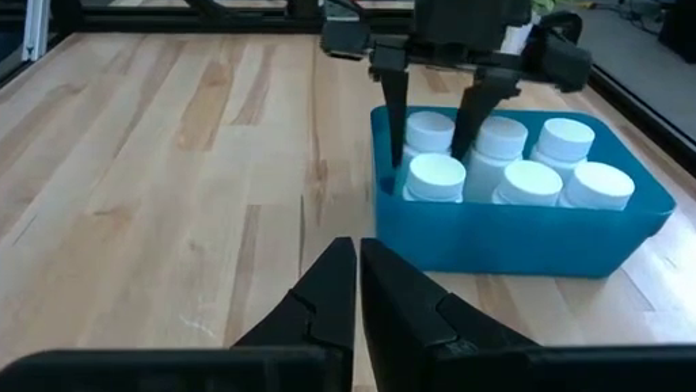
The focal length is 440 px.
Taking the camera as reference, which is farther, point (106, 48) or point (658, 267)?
point (106, 48)

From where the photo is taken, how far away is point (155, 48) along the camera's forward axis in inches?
24.51

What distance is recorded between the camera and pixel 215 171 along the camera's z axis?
39.8 centimetres

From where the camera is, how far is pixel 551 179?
28.9 cm

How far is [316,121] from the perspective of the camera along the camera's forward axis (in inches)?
18.81

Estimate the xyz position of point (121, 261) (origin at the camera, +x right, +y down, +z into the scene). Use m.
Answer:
(-0.163, 0.047, 0.310)

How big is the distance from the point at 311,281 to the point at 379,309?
0.045 ft

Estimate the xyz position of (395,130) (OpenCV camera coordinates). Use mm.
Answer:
(35, -49, 331)

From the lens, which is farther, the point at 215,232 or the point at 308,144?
the point at 308,144

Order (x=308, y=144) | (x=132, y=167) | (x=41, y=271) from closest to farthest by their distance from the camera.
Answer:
(x=41, y=271) < (x=132, y=167) < (x=308, y=144)

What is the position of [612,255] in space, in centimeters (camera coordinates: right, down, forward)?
(17.7, 4.0, 30.4)

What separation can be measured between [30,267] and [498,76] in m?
0.353

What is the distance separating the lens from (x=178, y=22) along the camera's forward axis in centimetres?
66.6

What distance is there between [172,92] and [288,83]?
5.50 inches

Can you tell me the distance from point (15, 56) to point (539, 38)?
660mm

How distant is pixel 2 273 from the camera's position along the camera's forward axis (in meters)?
0.293

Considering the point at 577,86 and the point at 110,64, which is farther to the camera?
the point at 110,64

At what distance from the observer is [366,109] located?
1.648ft

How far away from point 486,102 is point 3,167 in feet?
1.383

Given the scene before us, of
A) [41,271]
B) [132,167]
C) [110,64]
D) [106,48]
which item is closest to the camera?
[41,271]

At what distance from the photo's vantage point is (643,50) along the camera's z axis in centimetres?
308.5

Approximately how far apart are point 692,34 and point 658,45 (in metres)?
0.247

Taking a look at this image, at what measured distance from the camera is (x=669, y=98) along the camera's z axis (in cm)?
251.5
